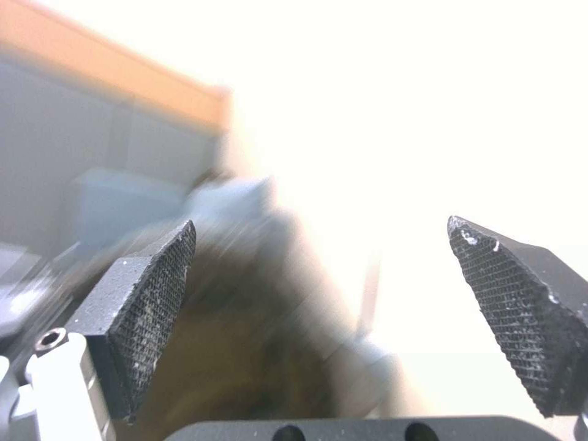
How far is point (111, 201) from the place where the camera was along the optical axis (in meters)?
1.562

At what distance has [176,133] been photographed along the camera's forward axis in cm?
186.7

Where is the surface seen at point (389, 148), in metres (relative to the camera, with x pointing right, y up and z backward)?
(0.331, 0.195, -1.049)

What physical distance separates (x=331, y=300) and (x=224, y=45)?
151.7 cm

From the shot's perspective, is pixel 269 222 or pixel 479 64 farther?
pixel 269 222

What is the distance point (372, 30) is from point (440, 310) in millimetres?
760

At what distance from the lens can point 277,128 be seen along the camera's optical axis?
155.0 centimetres

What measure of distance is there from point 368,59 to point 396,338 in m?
0.751

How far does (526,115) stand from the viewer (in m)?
0.723

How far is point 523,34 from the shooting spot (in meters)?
0.716

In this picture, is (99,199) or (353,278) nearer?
(353,278)

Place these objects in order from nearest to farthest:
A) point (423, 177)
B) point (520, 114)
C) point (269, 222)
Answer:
point (520, 114) < point (423, 177) < point (269, 222)

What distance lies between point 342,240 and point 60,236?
142.5cm

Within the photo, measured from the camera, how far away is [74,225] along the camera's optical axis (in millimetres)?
1471

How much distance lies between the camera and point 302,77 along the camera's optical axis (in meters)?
1.393

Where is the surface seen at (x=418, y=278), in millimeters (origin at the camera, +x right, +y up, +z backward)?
(394, -137, -956)

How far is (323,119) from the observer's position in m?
1.290

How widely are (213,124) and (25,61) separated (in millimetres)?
954

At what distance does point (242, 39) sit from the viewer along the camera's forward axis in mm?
1827

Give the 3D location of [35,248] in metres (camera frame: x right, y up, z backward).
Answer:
(-1.269, -0.097, -1.448)

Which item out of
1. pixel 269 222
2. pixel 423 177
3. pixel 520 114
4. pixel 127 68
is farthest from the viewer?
pixel 127 68

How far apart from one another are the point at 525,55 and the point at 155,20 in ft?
5.874
